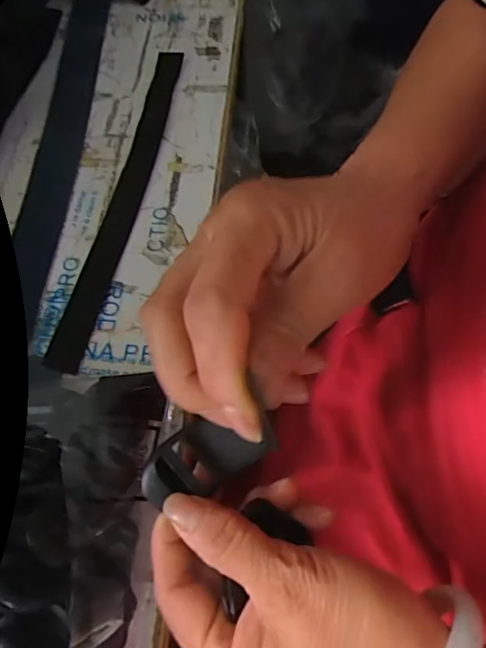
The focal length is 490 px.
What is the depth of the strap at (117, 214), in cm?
40.2
